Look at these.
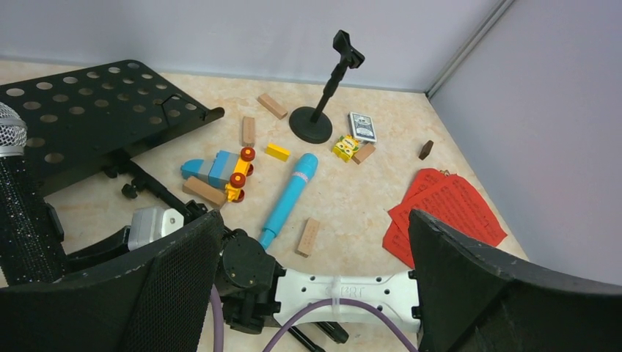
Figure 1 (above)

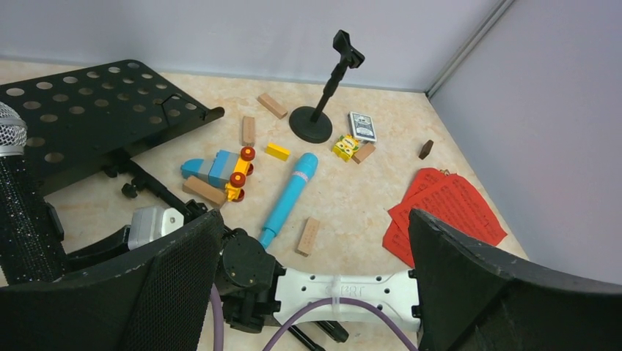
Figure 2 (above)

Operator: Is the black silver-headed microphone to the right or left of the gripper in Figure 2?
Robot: left
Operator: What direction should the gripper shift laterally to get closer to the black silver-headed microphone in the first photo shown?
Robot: left
